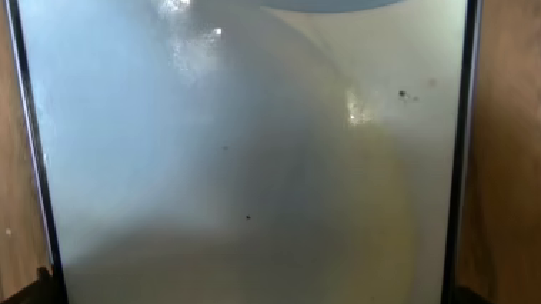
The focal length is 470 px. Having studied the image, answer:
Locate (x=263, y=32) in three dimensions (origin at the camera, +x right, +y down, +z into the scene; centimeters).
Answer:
(-0.1, -2.0, 7.6)

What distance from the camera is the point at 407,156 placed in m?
0.083

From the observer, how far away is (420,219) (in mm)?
86

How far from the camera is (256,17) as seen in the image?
7.5 centimetres

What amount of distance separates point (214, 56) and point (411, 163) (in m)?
0.039

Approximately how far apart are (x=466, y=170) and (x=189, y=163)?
0.052 metres

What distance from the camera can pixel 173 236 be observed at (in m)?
0.087

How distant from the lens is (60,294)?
9.0cm

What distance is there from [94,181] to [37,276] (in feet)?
0.097

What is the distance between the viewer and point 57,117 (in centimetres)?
8.2

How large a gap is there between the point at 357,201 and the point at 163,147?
36mm

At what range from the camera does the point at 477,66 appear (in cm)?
8.4

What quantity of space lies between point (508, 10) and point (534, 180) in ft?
0.108

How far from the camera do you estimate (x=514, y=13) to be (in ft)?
0.268

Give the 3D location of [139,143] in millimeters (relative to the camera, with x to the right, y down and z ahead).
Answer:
(-24, -2, 83)

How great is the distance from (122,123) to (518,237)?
0.262ft

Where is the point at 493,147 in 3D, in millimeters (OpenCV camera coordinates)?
(42, -1, 88)

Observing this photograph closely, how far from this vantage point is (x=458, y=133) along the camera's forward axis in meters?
0.083
